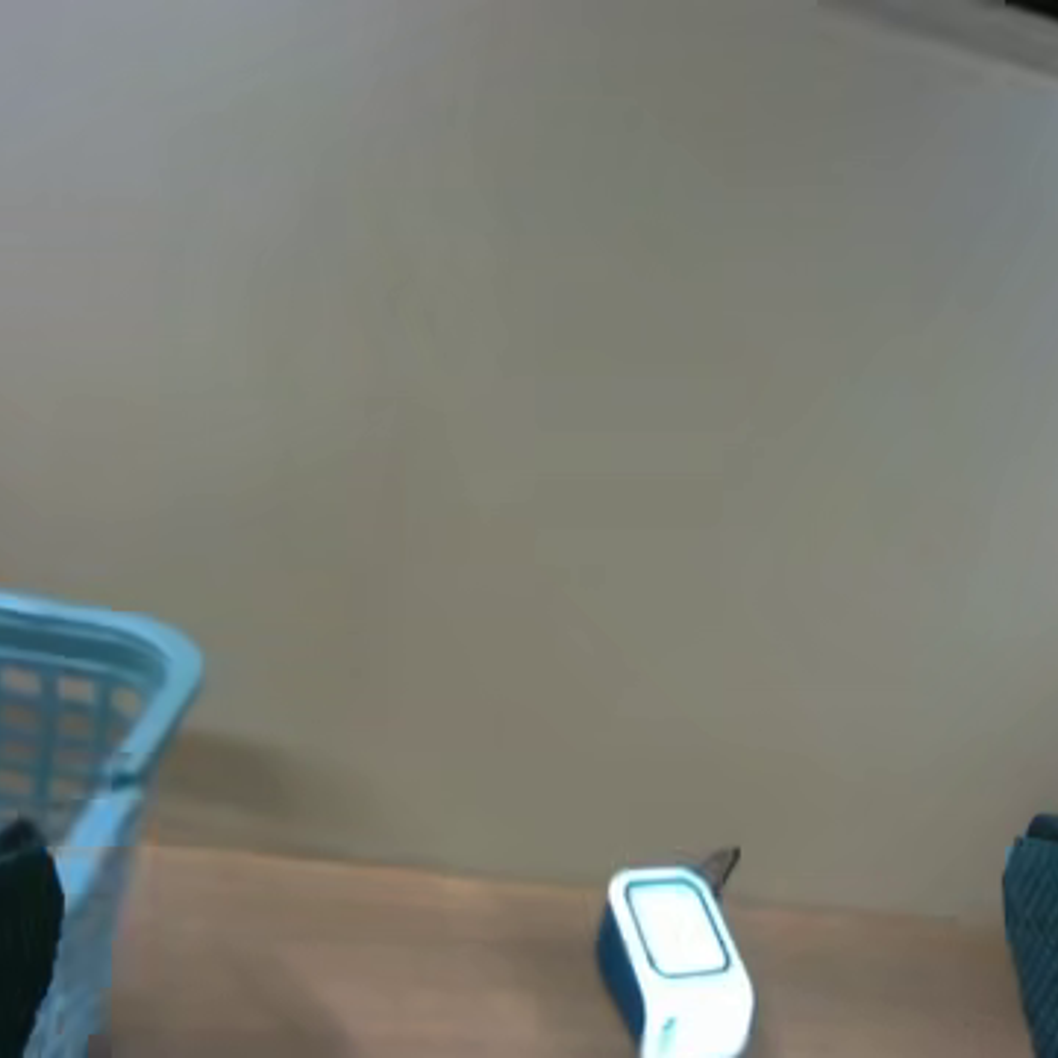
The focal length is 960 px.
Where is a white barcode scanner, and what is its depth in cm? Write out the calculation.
Location: (674, 974)
Edges: (601, 966), (736, 953)
Size in pixels = sqrt((736 - 601)^2 + (966 - 953)^2) = 136 px
Real size: about 10.2 cm
Depth = focal length * real size / size in pixels = 960 * 10.2 / 136 = 72.0 cm
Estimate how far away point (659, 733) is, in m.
0.827
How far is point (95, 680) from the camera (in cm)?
56.2
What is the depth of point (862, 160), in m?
0.687
